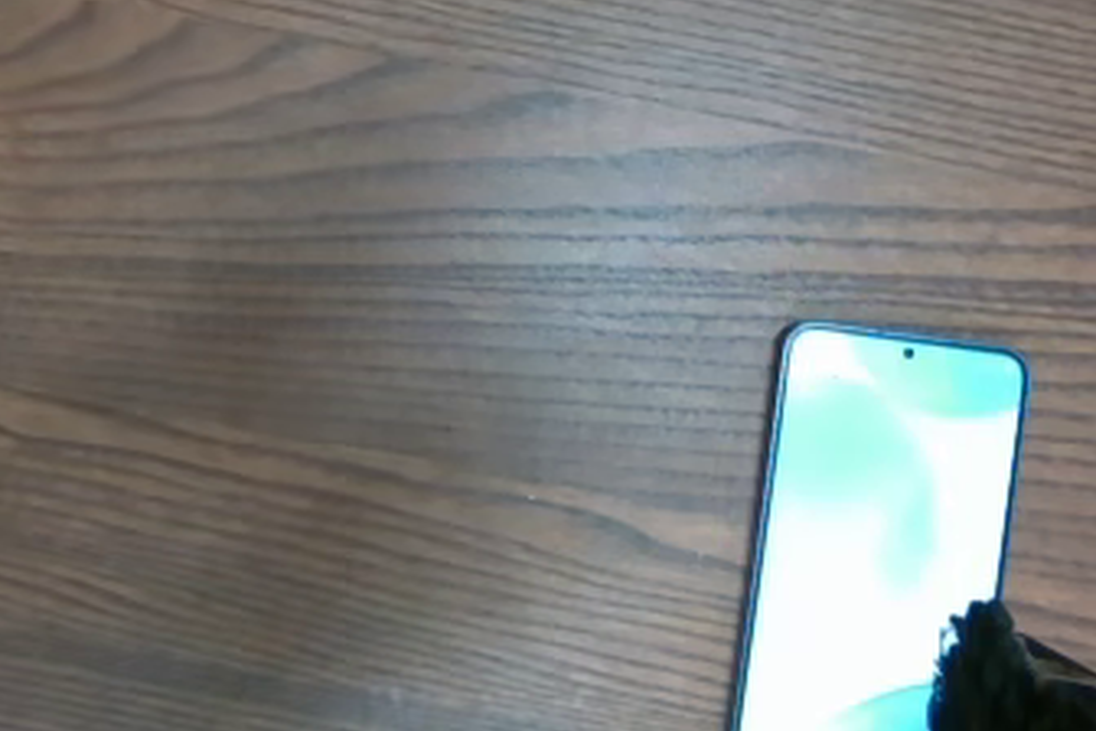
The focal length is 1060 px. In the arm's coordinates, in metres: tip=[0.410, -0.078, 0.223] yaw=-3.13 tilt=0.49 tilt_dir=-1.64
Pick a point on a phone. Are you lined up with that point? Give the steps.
Phone: pixel (895, 432)
Going straight down, the gripper lands at: (417, 433)
Gap right in the image ≈ 0.144 m
Gap up in the image ≈ 0.002 m
Image right, in the arm's axes = (cos(yaw), sin(yaw)) = (cos(-3.13), sin(-3.13)) = (-1.000, -0.012)
Image up, in the arm's axes = (-sin(yaw), cos(yaw)) = (0.012, -1.000)
Move = gap right × image right + gap up × image up = 0.144 × (-1.000, -0.012) + 0.002 × (0.012, -1.000) = (-0.144, -0.004) m
Target = tip + move = (0.410, -0.078) + (-0.144, -0.004) = (0.266, -0.082) m
Length of the move = √((-0.144)² + (-0.004)²) = 0.144 m
Lined up (within 0.02 m)? 0.144 ≥ 0.02, so no
